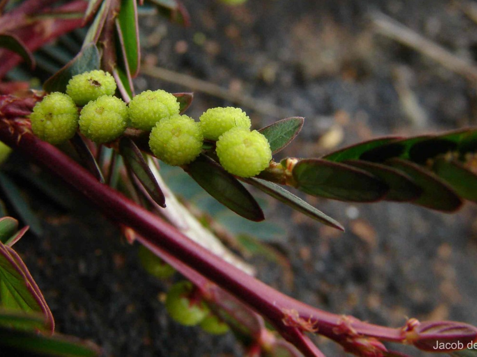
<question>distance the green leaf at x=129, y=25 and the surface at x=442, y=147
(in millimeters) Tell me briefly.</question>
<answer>Best guess: 17 mm.</answer>
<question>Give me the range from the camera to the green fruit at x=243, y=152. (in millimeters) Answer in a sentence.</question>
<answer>The depth is 32 mm.</answer>
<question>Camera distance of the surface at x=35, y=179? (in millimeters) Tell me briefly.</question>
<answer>Roughly 51 mm from the viewpoint.</answer>
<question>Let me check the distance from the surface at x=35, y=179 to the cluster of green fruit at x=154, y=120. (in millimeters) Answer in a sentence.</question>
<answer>The distance is about 20 mm.</answer>
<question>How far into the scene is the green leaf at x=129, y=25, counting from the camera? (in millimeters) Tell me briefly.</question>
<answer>Depth: 41 mm.</answer>
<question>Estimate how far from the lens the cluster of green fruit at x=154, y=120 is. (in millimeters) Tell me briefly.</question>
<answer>Depth: 34 mm.</answer>
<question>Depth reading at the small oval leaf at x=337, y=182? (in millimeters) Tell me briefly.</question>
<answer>Somewhere near 35 mm.</answer>
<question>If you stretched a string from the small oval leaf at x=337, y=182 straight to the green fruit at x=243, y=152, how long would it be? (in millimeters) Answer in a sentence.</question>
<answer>That's roughly 6 mm.</answer>
